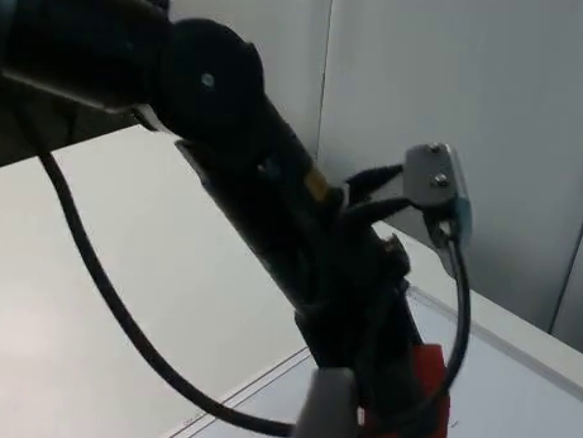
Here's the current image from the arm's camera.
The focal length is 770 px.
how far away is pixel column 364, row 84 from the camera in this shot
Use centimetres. 96
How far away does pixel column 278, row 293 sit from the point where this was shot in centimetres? 83
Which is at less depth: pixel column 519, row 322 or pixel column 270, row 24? pixel column 519, row 322
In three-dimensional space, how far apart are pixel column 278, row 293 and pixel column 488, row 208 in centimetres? 26
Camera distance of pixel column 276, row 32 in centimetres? 105
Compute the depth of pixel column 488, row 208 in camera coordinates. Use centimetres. 88
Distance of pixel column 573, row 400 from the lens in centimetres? 71
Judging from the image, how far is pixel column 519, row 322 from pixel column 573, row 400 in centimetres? 12
